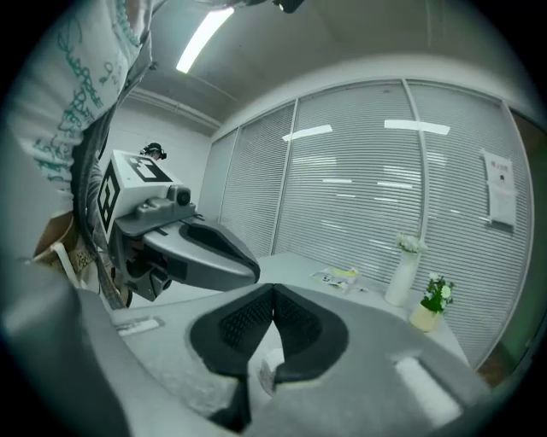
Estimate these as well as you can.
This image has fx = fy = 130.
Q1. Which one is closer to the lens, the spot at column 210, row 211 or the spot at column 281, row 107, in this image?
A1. the spot at column 281, row 107

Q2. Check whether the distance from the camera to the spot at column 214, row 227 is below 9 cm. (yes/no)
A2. no

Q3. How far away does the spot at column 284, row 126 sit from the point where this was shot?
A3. 125 cm

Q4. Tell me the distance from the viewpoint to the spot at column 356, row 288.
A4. 54 cm

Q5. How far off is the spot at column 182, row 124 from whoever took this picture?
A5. 201 cm

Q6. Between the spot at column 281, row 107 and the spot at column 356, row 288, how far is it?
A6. 192 cm

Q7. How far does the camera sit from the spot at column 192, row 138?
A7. 222 cm

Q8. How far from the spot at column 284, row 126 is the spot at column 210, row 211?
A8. 171 cm

